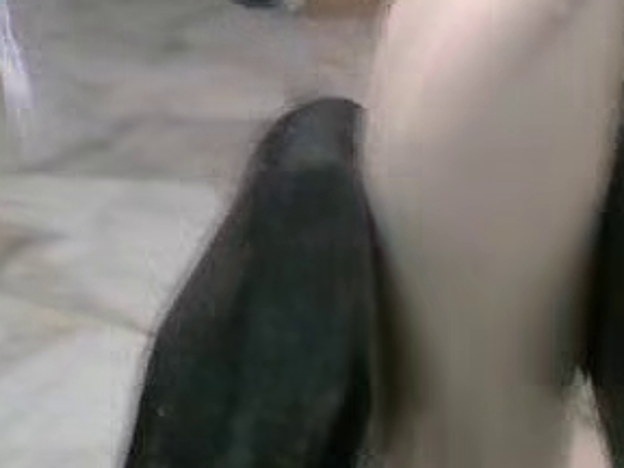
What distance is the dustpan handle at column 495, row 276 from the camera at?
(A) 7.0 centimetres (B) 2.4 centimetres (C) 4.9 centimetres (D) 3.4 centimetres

(A) 7.0 centimetres

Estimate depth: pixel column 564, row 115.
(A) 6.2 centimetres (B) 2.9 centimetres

(A) 6.2 centimetres

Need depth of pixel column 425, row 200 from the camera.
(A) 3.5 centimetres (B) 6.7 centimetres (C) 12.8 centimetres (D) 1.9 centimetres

(B) 6.7 centimetres

